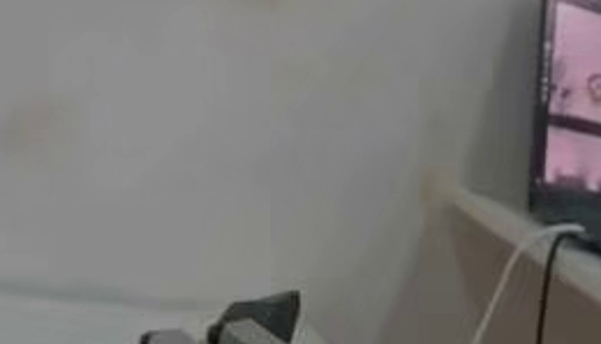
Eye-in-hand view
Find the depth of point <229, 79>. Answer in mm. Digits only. 723
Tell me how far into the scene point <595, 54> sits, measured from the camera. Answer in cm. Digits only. 75.6
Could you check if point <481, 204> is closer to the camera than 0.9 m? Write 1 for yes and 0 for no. 1
